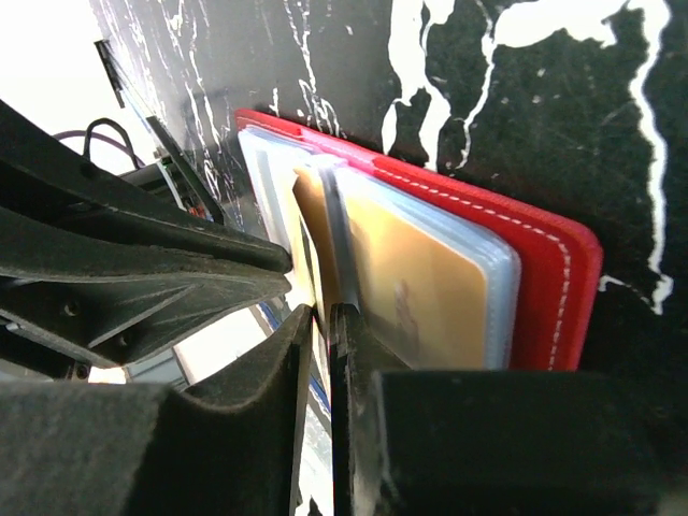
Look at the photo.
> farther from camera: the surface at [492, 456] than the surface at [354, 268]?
No.
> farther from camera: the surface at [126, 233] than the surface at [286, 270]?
No.
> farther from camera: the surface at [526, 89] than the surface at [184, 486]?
Yes.
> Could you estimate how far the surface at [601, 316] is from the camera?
About 7.3 centimeters.
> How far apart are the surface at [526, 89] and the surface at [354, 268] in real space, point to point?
About 7.6 centimeters.
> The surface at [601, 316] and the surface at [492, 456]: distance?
About 5.5 centimeters.
